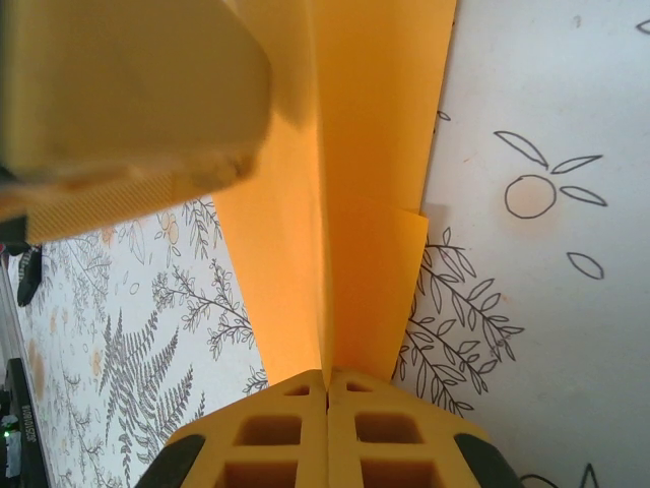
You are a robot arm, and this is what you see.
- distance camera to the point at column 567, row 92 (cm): 7
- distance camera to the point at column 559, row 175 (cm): 7
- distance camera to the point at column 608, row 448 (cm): 6
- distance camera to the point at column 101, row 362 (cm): 23
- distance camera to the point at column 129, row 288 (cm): 20
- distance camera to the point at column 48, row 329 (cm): 33
